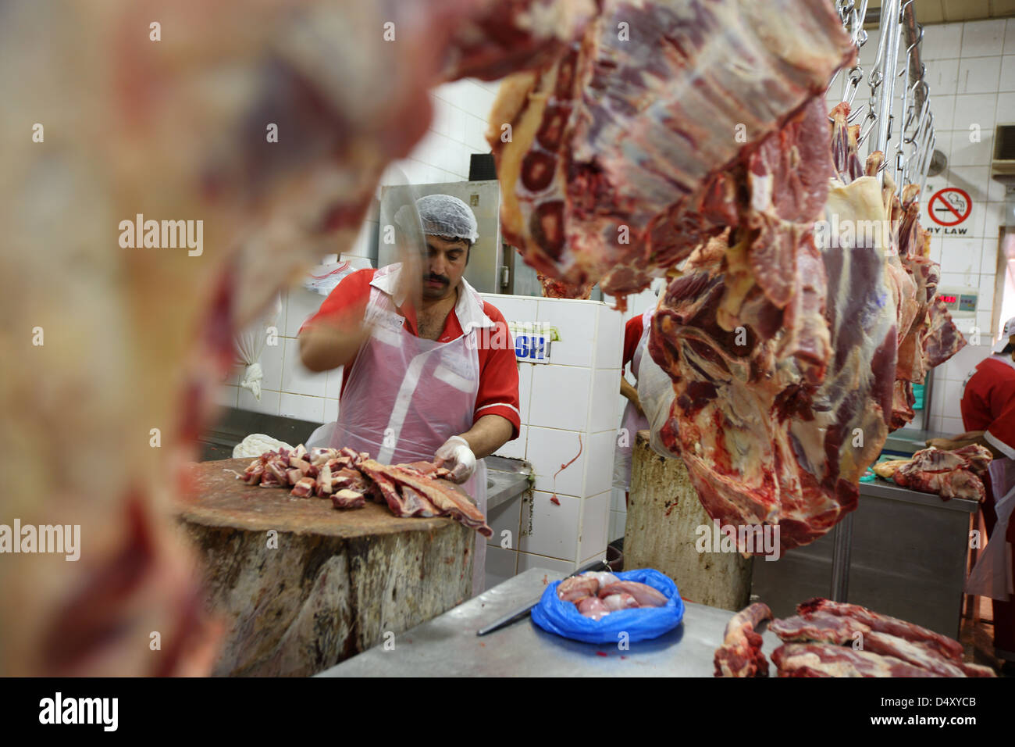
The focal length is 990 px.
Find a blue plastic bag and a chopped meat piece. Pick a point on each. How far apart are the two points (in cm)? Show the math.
Blue plastic bag: pixel (613, 621), depth ≈ 188.0 cm
Chopped meat piece: pixel (743, 645), depth ≈ 174.3 cm
Difference across the image ≈ 21.5 cm
Depth difference = 188.0 - 174.3 = 13.7 cm
Total distance = sqrt(difference across the image^2 + depth difference^2) = sqrt(21.5^2 + 13.7^2) = 25.5 cm
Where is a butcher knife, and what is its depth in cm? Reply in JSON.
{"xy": [535, 602], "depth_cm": 203.3}
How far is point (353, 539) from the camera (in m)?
2.005
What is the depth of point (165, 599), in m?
0.877
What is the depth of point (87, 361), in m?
0.836
